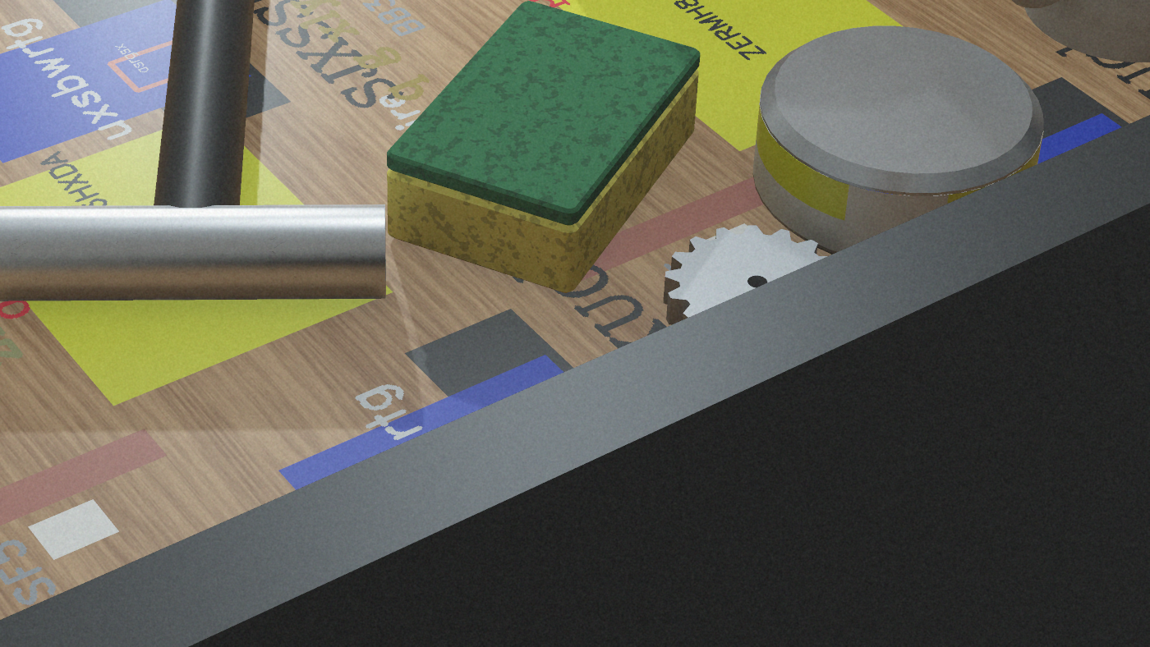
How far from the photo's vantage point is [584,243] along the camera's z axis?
2.471 feet

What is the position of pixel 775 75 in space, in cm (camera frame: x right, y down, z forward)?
(6.1, -7.5, 78.8)

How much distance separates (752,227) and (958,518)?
0.925ft

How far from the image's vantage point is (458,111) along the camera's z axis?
0.77 meters

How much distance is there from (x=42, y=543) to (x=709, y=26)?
0.31 m

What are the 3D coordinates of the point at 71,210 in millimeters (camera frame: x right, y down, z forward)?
(-142, -32, 738)

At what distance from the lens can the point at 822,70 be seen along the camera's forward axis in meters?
0.79

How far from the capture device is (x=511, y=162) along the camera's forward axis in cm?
75.4

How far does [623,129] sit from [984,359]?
310mm

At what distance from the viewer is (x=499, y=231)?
0.75 m

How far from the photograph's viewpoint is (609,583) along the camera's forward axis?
17.29 inches

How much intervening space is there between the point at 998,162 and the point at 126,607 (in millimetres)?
425

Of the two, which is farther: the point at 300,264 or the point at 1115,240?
the point at 300,264

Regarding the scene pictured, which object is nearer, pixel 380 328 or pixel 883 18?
pixel 380 328

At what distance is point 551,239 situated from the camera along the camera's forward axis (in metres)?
0.75

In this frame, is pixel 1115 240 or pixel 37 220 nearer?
pixel 1115 240

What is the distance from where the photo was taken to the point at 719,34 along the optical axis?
2.845ft
